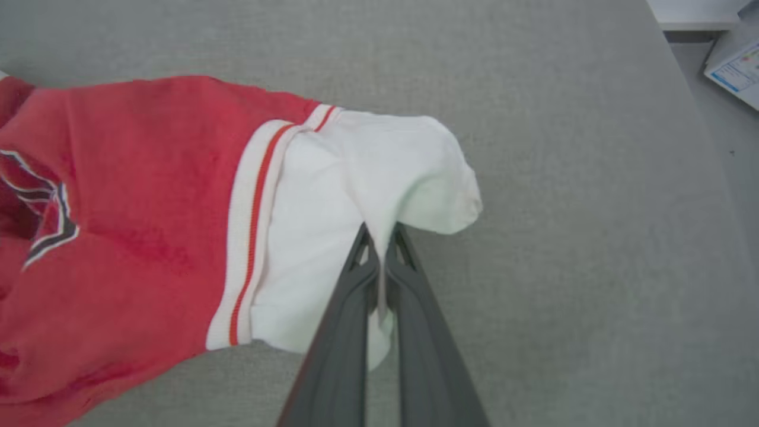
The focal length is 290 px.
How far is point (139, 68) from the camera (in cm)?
19.6
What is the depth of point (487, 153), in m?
0.184
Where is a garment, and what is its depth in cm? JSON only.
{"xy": [154, 184], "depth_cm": 15.4}
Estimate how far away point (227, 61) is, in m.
0.197
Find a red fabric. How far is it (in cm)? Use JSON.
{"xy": [109, 304], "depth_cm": 14.0}
